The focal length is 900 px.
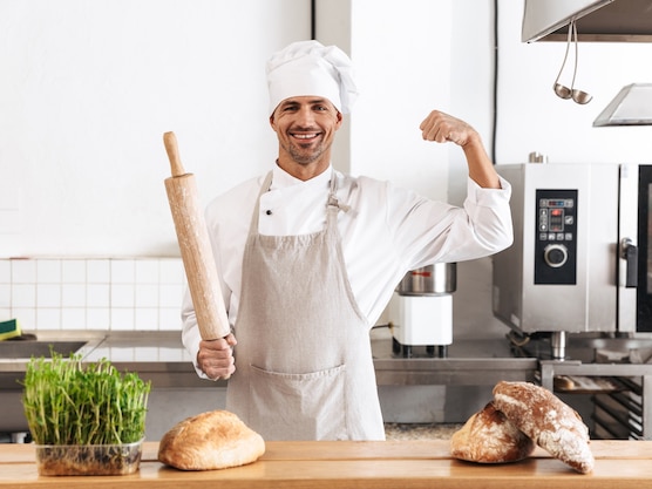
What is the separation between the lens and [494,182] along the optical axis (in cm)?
217

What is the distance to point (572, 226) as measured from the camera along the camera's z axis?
3112 millimetres

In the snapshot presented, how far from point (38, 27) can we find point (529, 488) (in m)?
2.93

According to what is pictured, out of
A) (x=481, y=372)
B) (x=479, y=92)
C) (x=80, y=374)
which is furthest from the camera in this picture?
(x=479, y=92)

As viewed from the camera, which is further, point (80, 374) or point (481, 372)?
point (481, 372)

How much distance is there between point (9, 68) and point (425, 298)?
1.91 metres

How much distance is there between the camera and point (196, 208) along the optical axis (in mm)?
1592

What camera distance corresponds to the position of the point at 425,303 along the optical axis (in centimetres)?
320

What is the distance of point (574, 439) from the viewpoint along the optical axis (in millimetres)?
1482

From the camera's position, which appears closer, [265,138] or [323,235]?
[323,235]

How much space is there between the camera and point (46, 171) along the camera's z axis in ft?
12.0

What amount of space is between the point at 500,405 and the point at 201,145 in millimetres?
2415

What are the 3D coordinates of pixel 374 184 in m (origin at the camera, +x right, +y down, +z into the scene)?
(0.13, -0.16, 2.41)

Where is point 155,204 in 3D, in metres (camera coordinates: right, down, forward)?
(-0.71, -0.17, 3.72)

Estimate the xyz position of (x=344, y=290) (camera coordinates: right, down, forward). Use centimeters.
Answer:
(5, 12, 228)

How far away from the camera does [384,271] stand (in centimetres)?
235

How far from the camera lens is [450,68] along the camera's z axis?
12.1 feet

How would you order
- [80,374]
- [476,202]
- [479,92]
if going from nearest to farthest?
1. [80,374]
2. [476,202]
3. [479,92]

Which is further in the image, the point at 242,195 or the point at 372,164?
the point at 372,164

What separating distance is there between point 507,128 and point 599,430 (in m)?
1.26

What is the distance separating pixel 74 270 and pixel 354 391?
1.76 meters

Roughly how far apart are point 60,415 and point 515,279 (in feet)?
7.12

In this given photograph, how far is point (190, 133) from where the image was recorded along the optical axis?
372 cm
